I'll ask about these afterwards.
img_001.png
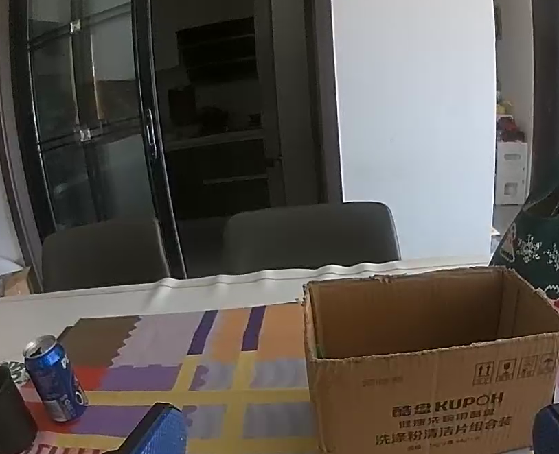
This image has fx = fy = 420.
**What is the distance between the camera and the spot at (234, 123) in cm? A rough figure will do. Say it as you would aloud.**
Three hundred sixty-one centimetres.

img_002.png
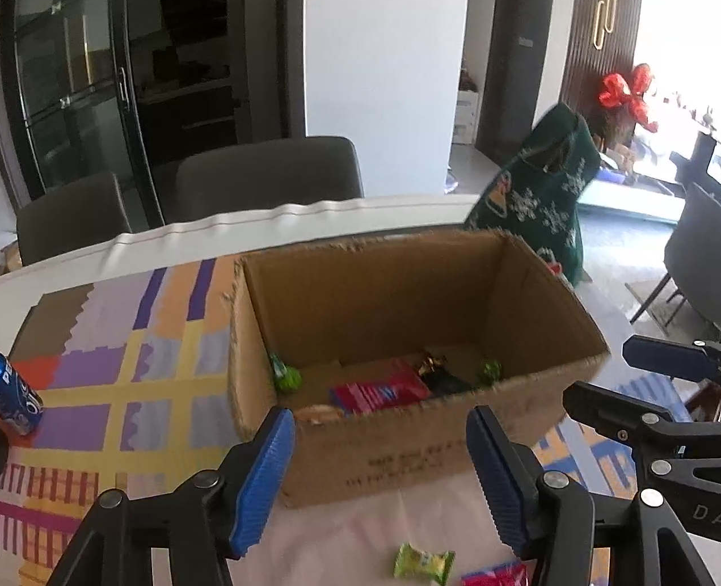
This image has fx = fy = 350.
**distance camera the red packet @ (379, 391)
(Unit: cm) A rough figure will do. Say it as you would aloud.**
Twenty-eight centimetres.

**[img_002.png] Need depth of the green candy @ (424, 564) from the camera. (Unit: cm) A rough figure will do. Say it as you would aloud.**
Twenty centimetres.

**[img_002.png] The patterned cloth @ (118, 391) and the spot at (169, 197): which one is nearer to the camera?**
The patterned cloth @ (118, 391).

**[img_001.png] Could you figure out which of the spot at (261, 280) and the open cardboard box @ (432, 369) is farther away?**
The spot at (261, 280).

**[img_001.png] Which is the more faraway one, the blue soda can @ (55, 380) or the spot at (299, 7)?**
The spot at (299, 7).

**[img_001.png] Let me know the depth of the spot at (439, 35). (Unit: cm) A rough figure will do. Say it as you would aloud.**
One hundred thirty-three centimetres.

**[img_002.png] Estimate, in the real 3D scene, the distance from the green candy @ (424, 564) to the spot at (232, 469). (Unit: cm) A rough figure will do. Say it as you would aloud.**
Twenty-one centimetres.

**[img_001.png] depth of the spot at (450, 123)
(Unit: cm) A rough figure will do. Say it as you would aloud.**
One hundred forty-three centimetres.

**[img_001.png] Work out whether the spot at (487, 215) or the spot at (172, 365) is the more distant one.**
The spot at (487, 215).

